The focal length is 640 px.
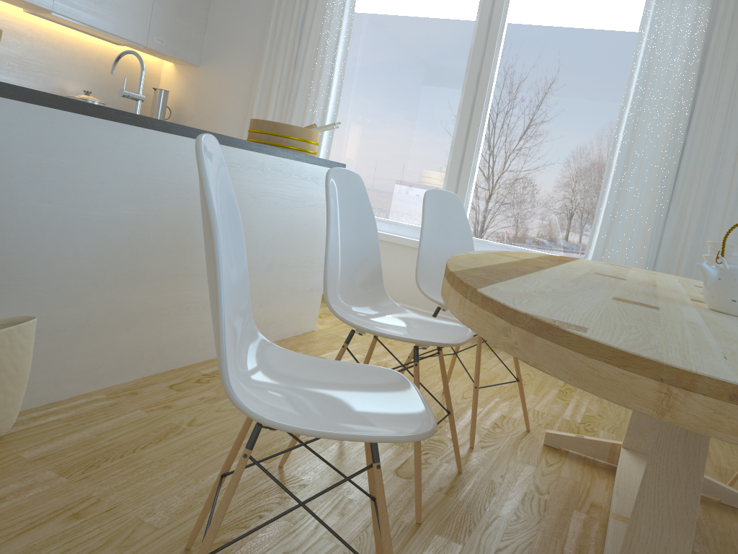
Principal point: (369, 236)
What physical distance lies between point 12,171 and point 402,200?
3.10m

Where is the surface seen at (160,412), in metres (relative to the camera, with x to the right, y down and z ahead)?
(-0.69, 0.58, 2.10)

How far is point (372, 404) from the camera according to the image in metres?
1.22

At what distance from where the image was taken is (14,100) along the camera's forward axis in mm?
1708

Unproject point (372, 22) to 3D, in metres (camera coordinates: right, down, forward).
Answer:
(0.02, -1.58, 4.70)

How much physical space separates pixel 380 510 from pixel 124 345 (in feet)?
4.83

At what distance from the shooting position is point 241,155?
266 cm

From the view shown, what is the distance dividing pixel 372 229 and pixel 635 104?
7.98ft

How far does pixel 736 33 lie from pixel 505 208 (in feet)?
5.42

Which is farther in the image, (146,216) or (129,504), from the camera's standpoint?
(146,216)

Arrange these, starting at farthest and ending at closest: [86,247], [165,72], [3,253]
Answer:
[165,72]
[86,247]
[3,253]

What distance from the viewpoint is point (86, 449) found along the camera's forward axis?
177 centimetres

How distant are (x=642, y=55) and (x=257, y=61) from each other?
9.14 feet

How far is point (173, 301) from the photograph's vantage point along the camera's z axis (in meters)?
2.46

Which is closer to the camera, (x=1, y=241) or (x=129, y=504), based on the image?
(x=129, y=504)

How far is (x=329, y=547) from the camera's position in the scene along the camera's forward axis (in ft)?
5.00

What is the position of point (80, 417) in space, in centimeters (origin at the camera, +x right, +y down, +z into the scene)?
(-89, 55, 196)

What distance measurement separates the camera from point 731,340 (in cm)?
104

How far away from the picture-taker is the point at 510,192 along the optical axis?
4.28m

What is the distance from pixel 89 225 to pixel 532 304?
5.01 ft

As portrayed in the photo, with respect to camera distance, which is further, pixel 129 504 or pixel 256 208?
pixel 256 208

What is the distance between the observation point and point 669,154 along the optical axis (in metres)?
3.71

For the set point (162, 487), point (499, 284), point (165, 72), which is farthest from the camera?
point (165, 72)
